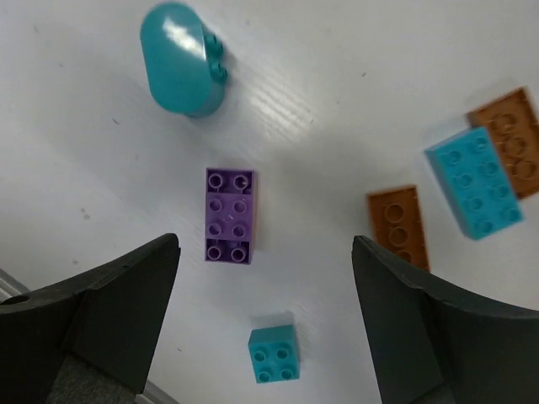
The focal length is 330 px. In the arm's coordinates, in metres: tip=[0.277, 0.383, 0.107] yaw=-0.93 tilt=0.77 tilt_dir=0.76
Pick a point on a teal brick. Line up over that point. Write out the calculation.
Teal brick: at (274, 351)
Going straight down, the gripper lands at: (282, 214)
Error right in the picture ≈ -0.004 m
Error up in the picture ≈ -0.094 m
Picture right, in the arm's axes = (cos(yaw), sin(yaw)) = (cos(-0.93), sin(-0.93)) = (0.598, -0.802)
Picture up, in the arm's axes = (-sin(yaw), cos(yaw)) = (0.802, 0.598)
Move = error right · picture right + error up · picture up = -0.004 · (0.598, -0.802) + (-0.094) · (0.802, 0.598) = (-0.078, -0.053) m
New position = tip + move = (0.277, 0.383) + (-0.078, -0.053) = (0.199, 0.330) m
Distance to move = √((-0.078)² + (-0.053)²) = 0.094 m
Lined up before the move (within 0.02 m)? 0.094 ≥ 0.02, so no
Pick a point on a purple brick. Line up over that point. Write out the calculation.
Purple brick: at (229, 187)
Going straight down, the gripper lands at: (282, 214)
Error right in the picture ≈ -0.033 m
Error up in the picture ≈ 0.020 m
Picture right, in the arm's axes = (cos(yaw), sin(yaw)) = (cos(-0.93), sin(-0.93)) = (0.598, -0.802)
Picture up, in the arm's axes = (-sin(yaw), cos(yaw)) = (0.802, 0.598)
Move = error right · picture right + error up · picture up = -0.033 · (0.598, -0.802) + 0.020 · (0.802, 0.598) = (-0.004, 0.038) m
New position = tip + move = (0.277, 0.383) + (-0.004, 0.038) = (0.273, 0.421) m
Distance to move = √((-0.004)² + 0.038²) = 0.038 m
Lined up before the move (within 0.02 m)? 0.038 ≥ 0.02, so no
